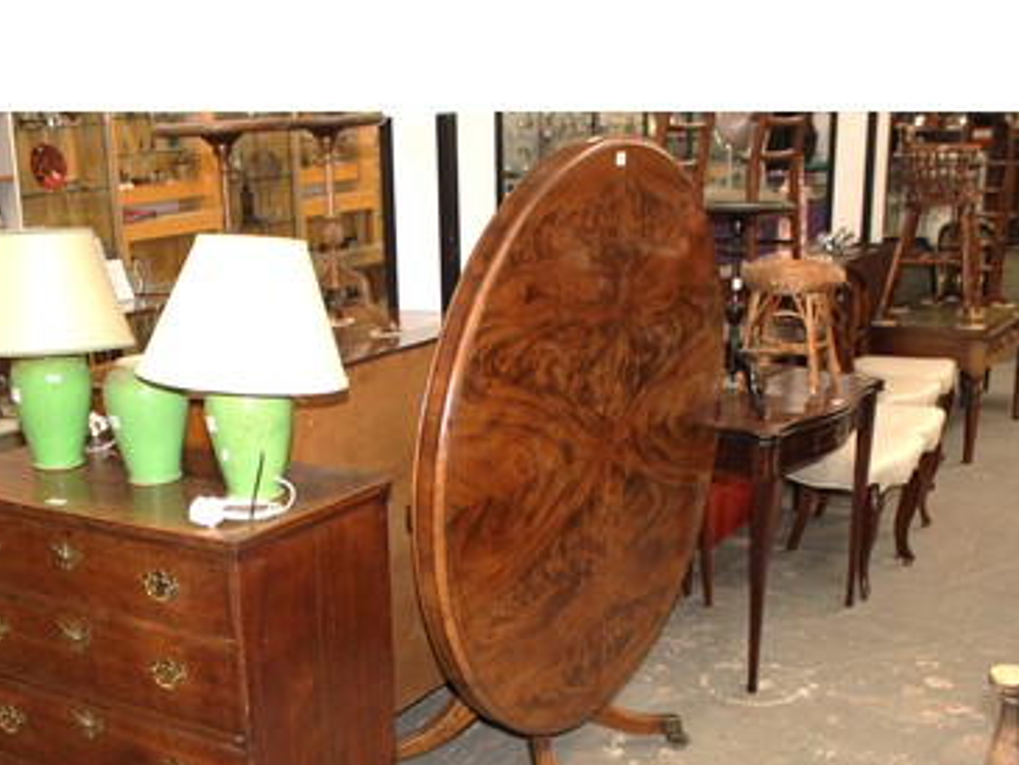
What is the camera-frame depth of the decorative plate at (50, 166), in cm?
604.9
